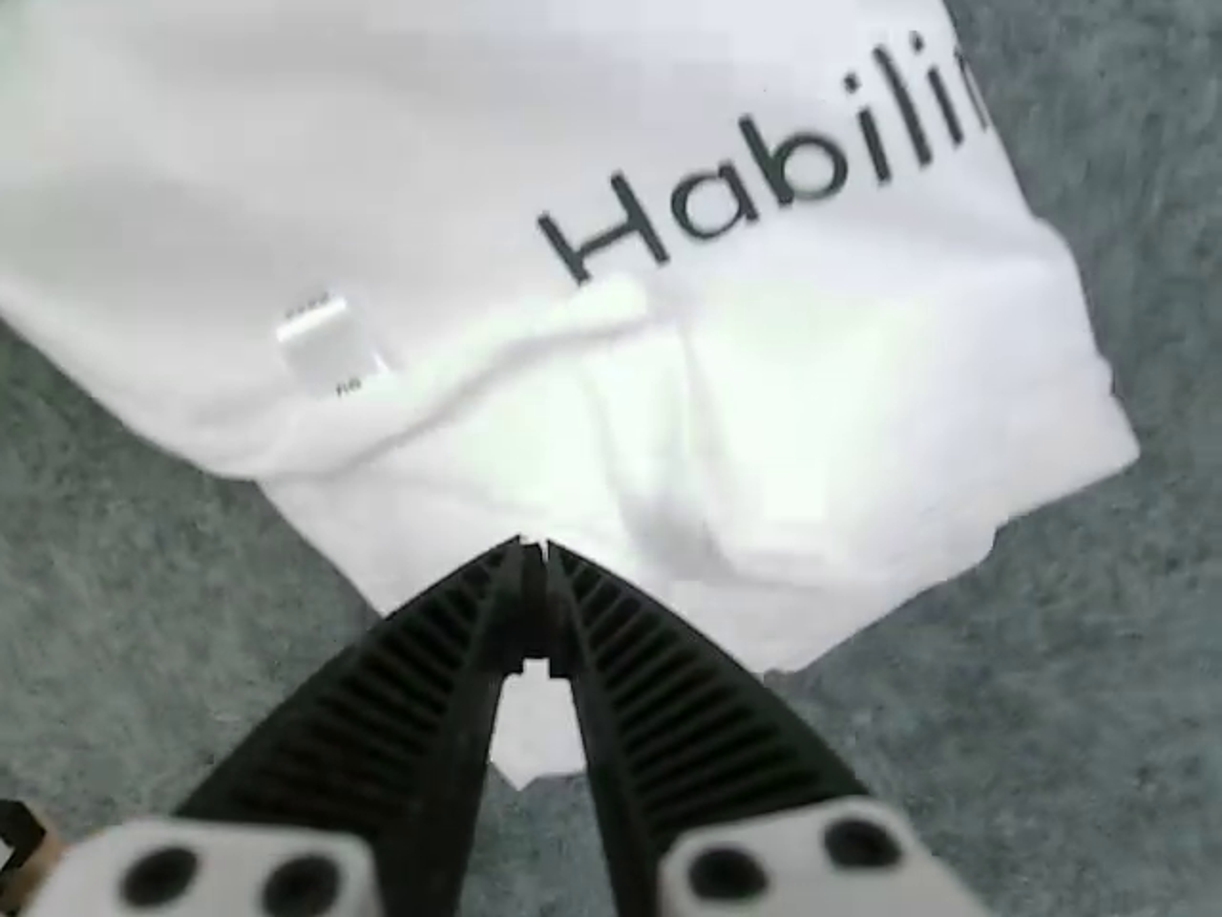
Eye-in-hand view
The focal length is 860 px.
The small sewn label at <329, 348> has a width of 0.017 meters.
